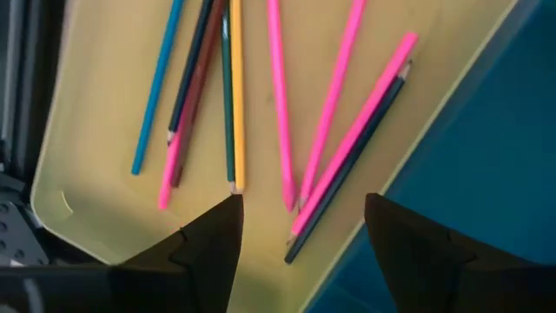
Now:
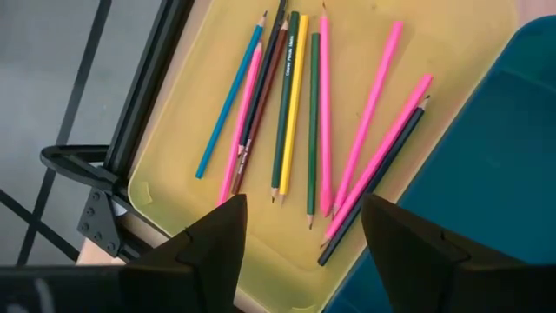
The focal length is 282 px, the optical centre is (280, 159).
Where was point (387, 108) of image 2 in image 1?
[358, 76]
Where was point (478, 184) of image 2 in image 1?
[464, 164]
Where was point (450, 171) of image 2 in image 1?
[433, 151]
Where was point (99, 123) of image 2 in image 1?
hidden
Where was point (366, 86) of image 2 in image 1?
[331, 48]
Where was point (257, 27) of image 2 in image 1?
out of view
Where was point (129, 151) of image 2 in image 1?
[36, 147]
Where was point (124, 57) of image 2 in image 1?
hidden
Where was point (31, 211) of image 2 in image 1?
out of view
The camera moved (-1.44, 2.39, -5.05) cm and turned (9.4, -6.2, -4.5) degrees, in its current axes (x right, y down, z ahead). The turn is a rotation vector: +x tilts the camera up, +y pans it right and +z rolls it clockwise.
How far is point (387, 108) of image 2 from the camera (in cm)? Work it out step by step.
Match in image 1: (358, 76)
Lens distortion: small
Without the rotation = (358, 76) rotated by (-9.4, 6.2, 4.5) degrees = (393, 130)
Disparity in y = 130 - 108 = 22 px
Pixels from centre = 130 - 159 = -29 px
Depth = (focal length · move down - pixels from centre · move ahead) / disparity = (282 · 2.39 - (-29) · (-5.05)) / 22 = (673.98 - 146.45) / 22 = 527.53 / 22 = 24.0 cm
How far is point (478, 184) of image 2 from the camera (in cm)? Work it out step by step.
Match in image 1: (464, 164)
Lens distortion: small
Without the rotation = (464, 164) rotated by (-9.4, 6.2, 4.5) degrees = (513, 231)
Disparity in y = 231 - 184 = 47 px
Pixels from centre = 231 - 159 = 72 px
Depth = (focal length · move down - pixels from centre · move ahead) / disparity = (282 · 2.39 - 72 · (-5.05)) / 47 = (673.98 - (-363.6)) / 47 = 1037.58 / 47 = 22.1 cm
